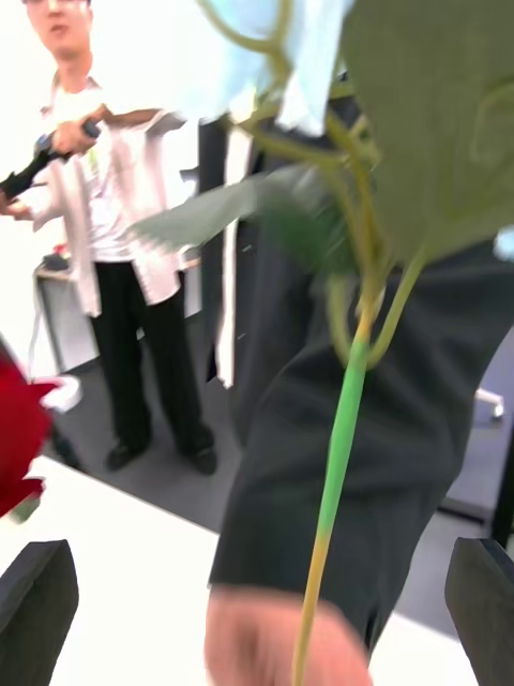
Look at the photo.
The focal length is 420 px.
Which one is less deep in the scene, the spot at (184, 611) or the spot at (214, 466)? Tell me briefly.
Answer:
The spot at (184, 611).
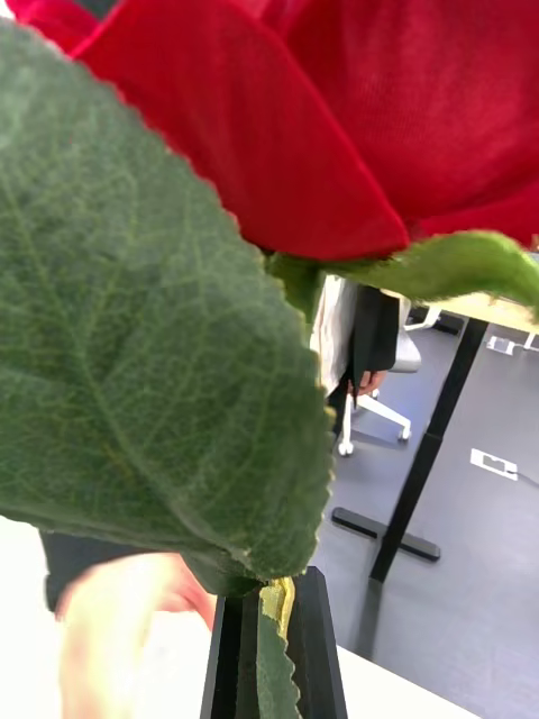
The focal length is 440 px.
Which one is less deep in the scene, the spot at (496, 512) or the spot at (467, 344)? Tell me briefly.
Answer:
The spot at (467, 344).
